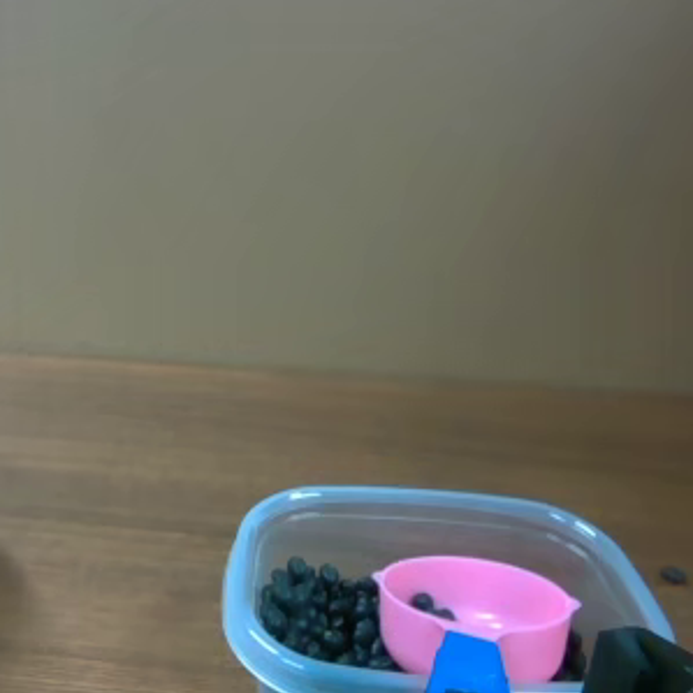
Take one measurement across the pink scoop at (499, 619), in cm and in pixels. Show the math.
Actual size: about 6.8 cm
Endpoints: (380, 611), (568, 624)
Size in pixels = sqrt((568 - 380)^2 + (624 - 611)^2) = 188 px
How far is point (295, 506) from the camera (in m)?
0.331
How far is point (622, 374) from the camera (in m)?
0.628
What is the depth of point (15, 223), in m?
0.606
